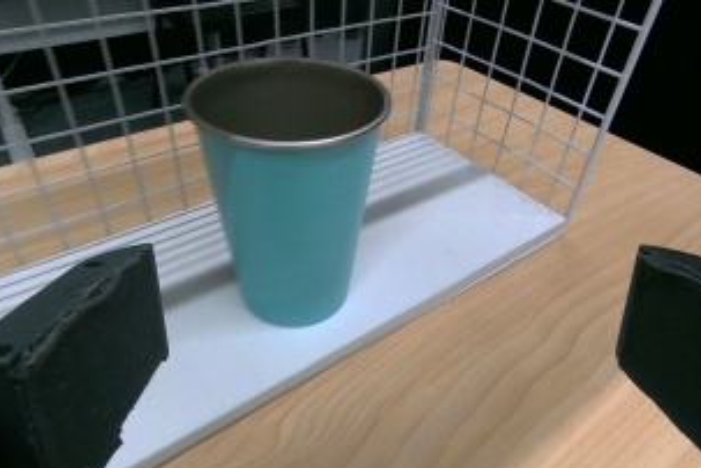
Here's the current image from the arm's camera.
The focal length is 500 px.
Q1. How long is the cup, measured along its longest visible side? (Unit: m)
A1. Around 0.124 m.

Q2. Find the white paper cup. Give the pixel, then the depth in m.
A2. Not in this picture.

